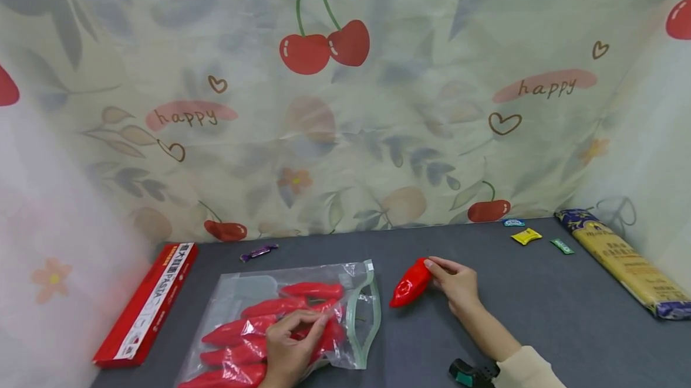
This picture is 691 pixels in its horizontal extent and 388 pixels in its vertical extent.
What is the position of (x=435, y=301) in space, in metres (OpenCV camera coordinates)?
(0.170, 0.226, 0.559)

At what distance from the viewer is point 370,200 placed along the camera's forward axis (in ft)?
2.186

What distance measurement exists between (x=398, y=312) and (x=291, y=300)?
19.9 centimetres

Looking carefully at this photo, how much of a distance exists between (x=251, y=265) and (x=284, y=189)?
20.6cm

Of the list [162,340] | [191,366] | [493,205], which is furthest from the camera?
[493,205]

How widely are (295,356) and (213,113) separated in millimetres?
436

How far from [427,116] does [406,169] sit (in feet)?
0.427

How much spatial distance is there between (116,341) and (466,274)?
60.4 cm

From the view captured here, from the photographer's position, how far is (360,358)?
38.7 cm

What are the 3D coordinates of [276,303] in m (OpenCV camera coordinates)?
(-0.128, 0.226, 0.537)

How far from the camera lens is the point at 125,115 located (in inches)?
19.96

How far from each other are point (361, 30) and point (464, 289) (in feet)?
1.567

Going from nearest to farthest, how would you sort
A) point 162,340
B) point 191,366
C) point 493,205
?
point 191,366, point 162,340, point 493,205

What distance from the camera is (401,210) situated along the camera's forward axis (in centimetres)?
69.1

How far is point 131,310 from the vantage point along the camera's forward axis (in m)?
0.528

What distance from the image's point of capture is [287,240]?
714 millimetres

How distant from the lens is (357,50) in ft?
1.477

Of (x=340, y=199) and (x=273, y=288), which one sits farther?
(x=340, y=199)

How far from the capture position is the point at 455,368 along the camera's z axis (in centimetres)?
42.9

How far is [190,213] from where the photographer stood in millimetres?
670

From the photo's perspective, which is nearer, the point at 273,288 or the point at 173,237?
the point at 273,288

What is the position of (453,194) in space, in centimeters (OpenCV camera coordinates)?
(24.3, 0.0, 66.4)

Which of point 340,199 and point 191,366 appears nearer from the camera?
point 191,366
